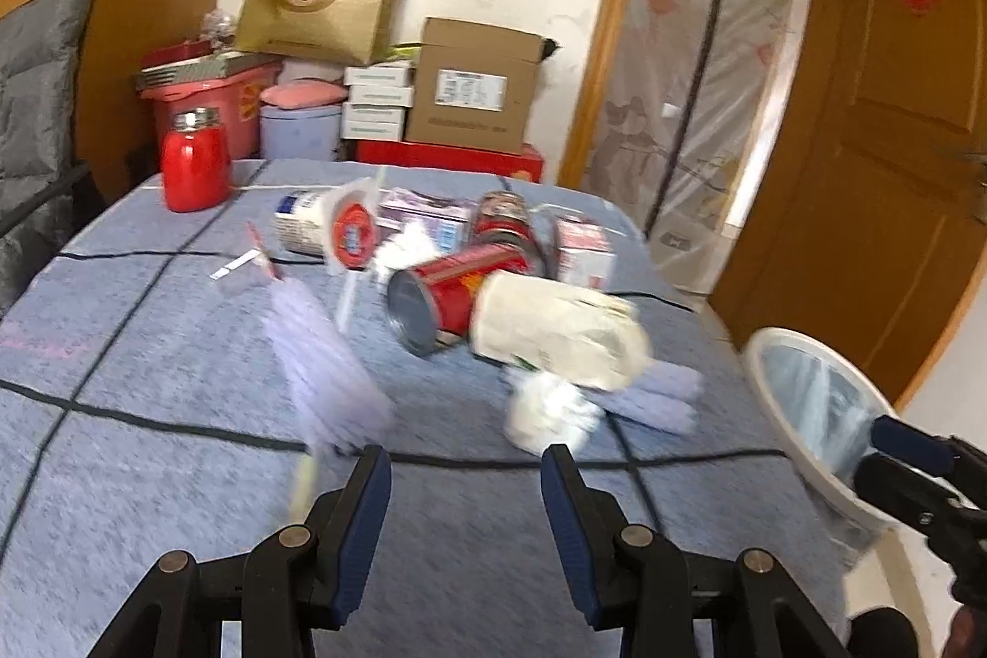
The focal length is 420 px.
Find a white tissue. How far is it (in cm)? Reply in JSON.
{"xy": [548, 410], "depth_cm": 19.0}
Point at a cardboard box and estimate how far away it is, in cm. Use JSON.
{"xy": [475, 72], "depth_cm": 70.0}
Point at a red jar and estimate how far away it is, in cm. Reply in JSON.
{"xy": [196, 171], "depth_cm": 33.1}
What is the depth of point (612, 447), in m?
0.208
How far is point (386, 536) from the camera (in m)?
0.152
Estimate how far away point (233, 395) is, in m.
0.192
